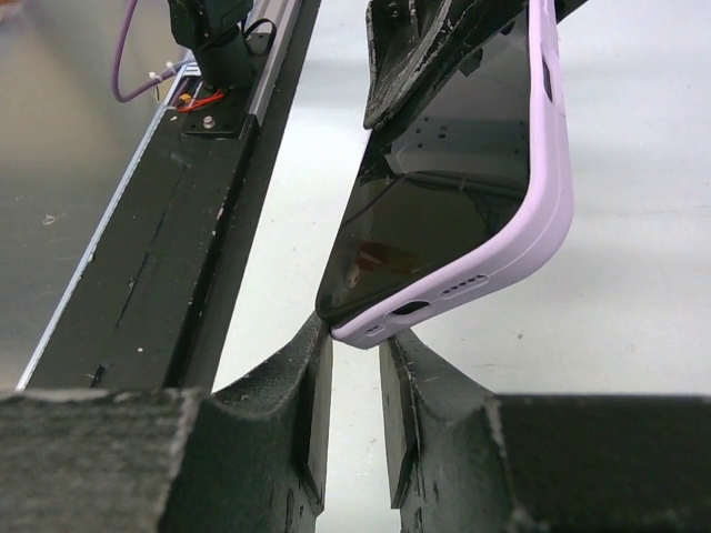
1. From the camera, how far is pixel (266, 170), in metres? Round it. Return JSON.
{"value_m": 0.49}
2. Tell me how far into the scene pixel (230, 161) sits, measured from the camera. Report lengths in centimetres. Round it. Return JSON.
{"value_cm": 49}
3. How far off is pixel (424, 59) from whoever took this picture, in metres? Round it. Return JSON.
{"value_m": 0.15}
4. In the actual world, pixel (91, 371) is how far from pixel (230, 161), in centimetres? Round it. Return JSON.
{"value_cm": 25}
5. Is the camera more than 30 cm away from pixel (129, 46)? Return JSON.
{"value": true}
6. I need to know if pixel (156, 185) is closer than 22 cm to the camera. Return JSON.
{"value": false}
